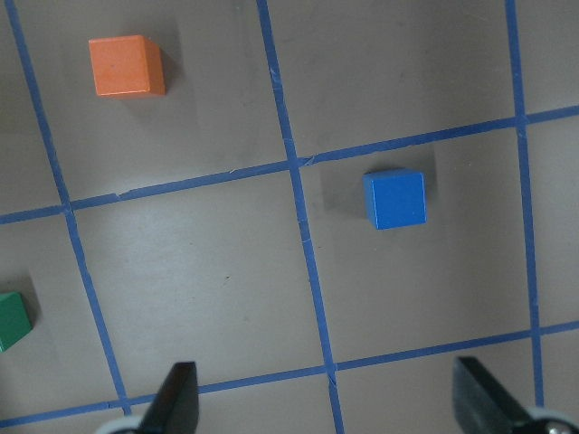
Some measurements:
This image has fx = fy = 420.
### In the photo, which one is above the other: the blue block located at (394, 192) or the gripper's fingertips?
the blue block located at (394, 192)

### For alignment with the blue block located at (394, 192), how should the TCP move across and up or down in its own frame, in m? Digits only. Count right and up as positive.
(0.083, 0.055)

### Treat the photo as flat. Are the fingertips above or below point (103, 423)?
above

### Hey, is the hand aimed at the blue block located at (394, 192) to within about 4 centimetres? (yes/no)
no

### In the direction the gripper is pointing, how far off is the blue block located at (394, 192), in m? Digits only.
0.235

